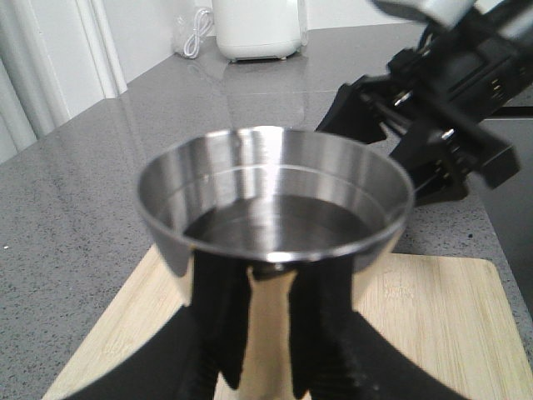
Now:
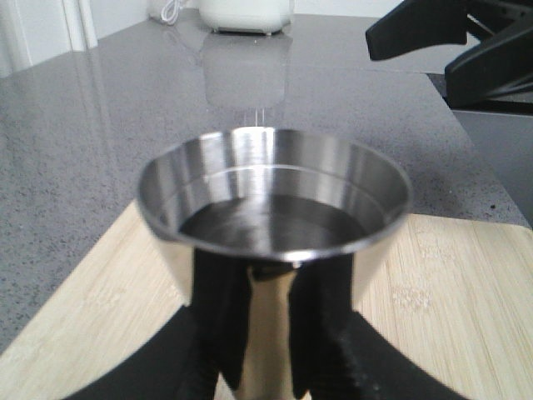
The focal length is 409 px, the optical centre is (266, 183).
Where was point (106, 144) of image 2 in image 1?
[129, 196]
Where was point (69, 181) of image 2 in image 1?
[98, 235]
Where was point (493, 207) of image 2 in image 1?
[471, 236]
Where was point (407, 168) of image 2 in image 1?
hidden
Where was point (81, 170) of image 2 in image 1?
[108, 224]
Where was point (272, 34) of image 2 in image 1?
[287, 58]
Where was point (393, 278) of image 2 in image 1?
hidden
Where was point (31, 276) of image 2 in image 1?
[66, 327]
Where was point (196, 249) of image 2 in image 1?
on the gripper
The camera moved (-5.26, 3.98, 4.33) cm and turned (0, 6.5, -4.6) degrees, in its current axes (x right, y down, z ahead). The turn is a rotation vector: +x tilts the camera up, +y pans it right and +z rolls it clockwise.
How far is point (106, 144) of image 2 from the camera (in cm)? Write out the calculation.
Match in image 1: (129, 196)
Lens distortion: small
With the camera's turn undone = (129, 196) rotated by (0, -6.5, 4.6) degrees = (75, 183)
Parallax in y = 183 - 144 = 39 px
Pixels from centre = 183 - 183 = 0 px
Depth = (focal length * move down - pixels from centre * move ahead) / parallax = (409 * 3.98 - 0 * 4.33) / 39 = (1627.82 - 0) / 39 = 1627.82 / 39 = 41.7 cm
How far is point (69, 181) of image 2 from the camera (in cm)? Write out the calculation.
Match in image 1: (98, 235)
Lens distortion: small
With the camera's turn undone = (98, 235) rotated by (0, -6.5, 4.6) degrees = (37, 222)
Parallax in y = 222 - 181 = 41 px
Pixels from centre = 222 - 183 = 39 px
Depth = (focal length * move down - pixels from centre * move ahead) / parallax = (409 * 3.98 - 39 * 4.33) / 41 = (1627.82 - 168.87) / 41 = 1458.95 / 41 = 35.6 cm
